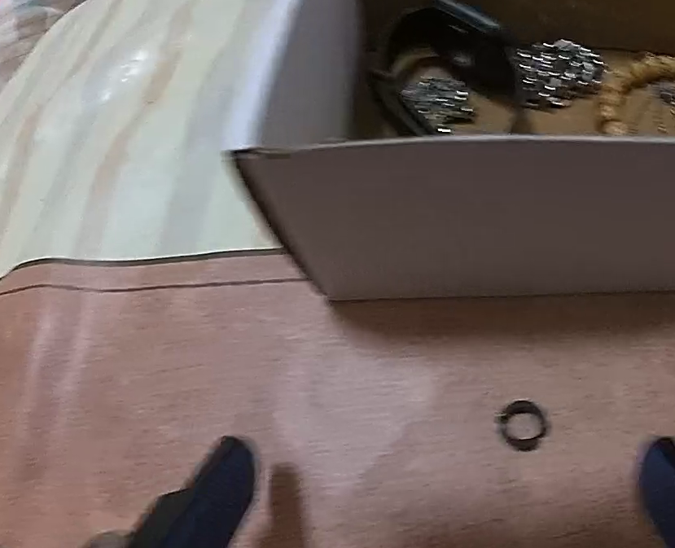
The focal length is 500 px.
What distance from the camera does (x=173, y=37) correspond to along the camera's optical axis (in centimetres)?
24.1

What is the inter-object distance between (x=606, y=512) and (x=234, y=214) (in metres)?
0.150

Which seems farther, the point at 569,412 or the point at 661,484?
the point at 569,412

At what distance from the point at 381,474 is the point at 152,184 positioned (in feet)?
0.459

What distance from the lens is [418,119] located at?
0.516 feet

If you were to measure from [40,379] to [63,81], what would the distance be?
0.186 meters

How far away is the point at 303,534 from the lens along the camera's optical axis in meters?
0.122

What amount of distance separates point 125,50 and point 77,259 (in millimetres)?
138

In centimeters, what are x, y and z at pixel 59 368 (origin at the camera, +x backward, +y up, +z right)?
(-16.3, -3.2, -10.6)

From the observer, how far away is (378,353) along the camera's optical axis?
14.0 cm

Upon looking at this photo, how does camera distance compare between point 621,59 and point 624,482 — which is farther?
point 621,59

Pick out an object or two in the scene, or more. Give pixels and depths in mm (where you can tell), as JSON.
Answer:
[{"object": "small dark ring", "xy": [524, 423]}, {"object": "black band", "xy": [443, 39]}, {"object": "white cardboard box", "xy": [573, 218], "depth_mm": 98}]

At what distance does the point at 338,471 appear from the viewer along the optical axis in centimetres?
12.8

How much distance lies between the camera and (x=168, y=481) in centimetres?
13.7

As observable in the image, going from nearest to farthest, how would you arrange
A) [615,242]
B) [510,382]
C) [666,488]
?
[666,488] → [615,242] → [510,382]

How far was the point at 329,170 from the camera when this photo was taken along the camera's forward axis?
0.091 meters

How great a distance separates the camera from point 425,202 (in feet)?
0.322

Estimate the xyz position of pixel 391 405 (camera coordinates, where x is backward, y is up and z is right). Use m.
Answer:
(-0.133, -0.036, 0.014)
